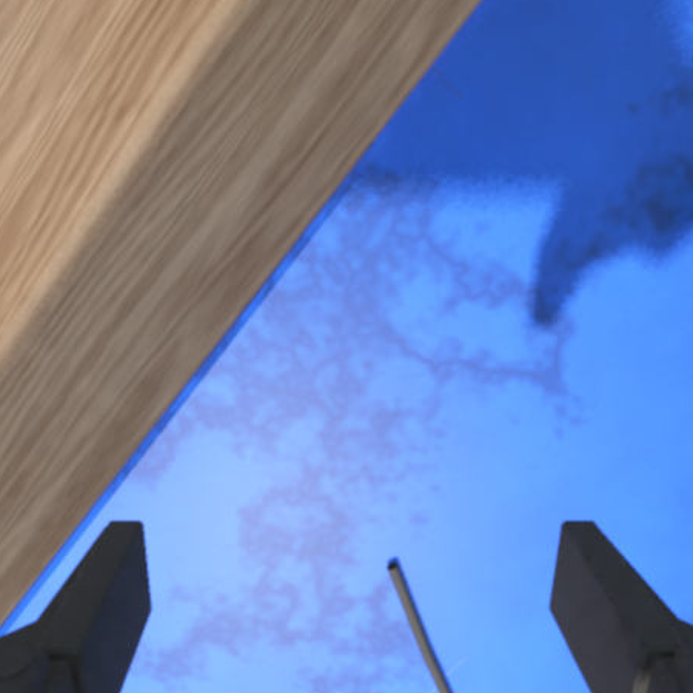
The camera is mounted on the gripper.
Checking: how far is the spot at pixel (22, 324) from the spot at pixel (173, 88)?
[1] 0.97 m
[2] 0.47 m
2
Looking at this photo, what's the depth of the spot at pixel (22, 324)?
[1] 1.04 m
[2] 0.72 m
1
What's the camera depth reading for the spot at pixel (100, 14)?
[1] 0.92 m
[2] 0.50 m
1
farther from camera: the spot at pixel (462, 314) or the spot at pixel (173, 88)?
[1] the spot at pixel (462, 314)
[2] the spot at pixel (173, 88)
2
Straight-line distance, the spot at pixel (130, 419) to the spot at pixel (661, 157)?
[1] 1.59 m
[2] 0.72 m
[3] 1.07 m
3
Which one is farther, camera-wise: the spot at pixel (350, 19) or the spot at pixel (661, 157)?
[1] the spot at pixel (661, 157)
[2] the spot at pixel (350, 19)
2
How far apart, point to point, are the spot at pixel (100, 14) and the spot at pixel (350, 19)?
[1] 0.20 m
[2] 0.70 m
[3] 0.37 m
3
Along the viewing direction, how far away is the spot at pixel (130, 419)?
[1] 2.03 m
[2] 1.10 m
2
